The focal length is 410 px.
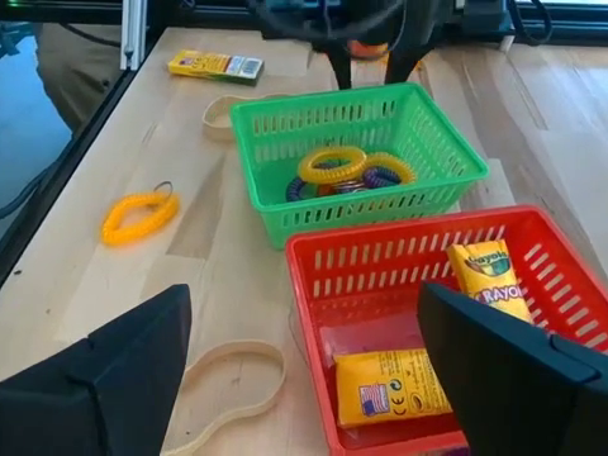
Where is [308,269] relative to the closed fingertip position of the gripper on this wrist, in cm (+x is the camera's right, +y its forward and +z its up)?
(0.0, 12.9, -0.5)

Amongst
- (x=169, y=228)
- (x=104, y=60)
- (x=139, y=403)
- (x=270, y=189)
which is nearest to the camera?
(x=139, y=403)

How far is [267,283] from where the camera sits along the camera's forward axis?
0.27 metres

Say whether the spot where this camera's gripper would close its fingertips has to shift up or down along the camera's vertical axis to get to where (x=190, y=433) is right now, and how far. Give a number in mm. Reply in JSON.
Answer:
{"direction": "down", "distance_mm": 89}

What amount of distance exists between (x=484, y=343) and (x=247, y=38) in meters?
0.49

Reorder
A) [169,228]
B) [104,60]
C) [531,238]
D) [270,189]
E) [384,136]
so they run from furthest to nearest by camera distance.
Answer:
[104,60]
[384,136]
[270,189]
[169,228]
[531,238]

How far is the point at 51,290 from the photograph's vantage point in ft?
0.84

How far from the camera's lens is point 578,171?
35.8 cm

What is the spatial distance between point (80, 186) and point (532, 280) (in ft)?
1.08

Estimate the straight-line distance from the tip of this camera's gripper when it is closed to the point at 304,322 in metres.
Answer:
0.09

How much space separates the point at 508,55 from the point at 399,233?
1.211 ft

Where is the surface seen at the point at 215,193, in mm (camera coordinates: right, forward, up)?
(-70, 322, 28)

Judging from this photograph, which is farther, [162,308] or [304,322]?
[304,322]

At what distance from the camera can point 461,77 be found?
1.478 ft

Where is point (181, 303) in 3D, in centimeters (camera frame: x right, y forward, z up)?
(-2.8, 9.2, -1.7)

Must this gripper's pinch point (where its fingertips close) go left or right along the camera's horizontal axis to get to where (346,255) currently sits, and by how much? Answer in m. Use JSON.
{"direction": "right", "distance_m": 0.021}

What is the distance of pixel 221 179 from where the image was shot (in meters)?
0.33

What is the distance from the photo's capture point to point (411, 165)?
0.34 metres

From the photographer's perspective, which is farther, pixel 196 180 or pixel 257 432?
pixel 196 180

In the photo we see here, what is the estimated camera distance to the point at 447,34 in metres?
0.49

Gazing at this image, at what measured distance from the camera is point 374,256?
0.24 meters

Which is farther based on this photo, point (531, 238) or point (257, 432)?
point (531, 238)

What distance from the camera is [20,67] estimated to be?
2.02 m

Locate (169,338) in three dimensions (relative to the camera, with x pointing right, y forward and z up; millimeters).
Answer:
(-28, 84, -23)

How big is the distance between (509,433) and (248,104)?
27.2 centimetres

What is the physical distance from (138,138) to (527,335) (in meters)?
0.36

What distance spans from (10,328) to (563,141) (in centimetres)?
46.0
